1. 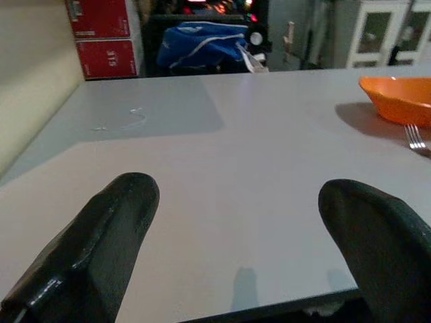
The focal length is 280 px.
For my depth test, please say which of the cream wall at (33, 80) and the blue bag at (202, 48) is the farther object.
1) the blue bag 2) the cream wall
1
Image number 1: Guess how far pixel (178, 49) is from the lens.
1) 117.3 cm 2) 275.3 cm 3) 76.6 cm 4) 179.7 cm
3
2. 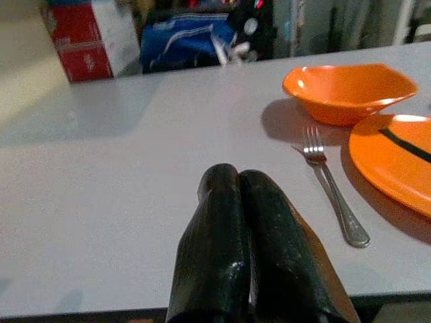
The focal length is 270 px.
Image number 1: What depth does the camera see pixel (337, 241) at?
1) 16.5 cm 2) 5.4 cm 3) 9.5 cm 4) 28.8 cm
3
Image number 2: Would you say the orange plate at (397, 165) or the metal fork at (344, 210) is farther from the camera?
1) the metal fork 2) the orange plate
2
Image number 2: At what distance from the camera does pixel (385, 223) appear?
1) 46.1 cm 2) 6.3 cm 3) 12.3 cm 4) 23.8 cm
4
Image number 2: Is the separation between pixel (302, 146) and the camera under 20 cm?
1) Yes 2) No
2
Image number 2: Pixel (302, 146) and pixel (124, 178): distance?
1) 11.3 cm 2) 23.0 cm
2
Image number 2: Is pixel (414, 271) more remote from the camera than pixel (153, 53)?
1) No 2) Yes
1
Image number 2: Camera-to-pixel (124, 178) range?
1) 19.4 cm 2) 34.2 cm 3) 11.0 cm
2
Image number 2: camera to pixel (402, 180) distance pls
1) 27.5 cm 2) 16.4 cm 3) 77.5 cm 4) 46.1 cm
1
